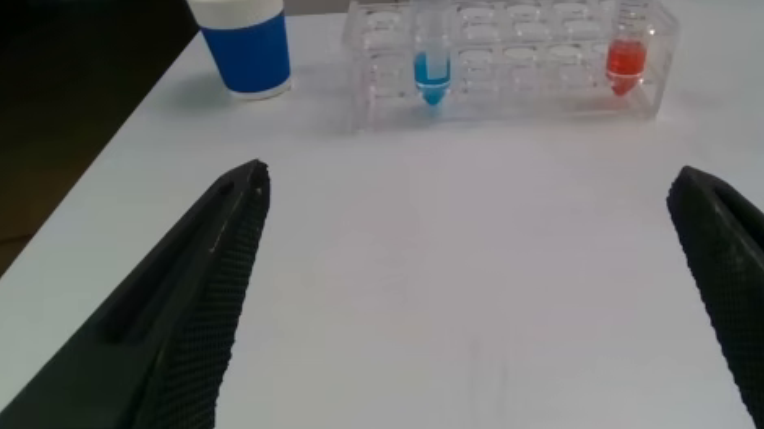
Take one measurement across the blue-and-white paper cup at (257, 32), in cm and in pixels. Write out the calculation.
Actual size: about 6.3 cm
Endpoints: (206, 38), (285, 30)
Size in pixels = sqrt((285 - 206)^2 + (38 - 30)^2) = 79 px
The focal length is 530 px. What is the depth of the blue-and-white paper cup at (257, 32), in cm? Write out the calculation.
Distance = focal length * actual size / size in pixels = 530 * 6.3 / 79 = 42.3 cm
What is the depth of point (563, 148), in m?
0.383
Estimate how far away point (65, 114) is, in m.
1.997
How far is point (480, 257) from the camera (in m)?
0.306
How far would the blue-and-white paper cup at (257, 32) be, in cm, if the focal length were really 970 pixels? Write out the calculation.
Distance = focal length * actual size / size in pixels = 970 * 6.3 / 79 = 77.4 cm
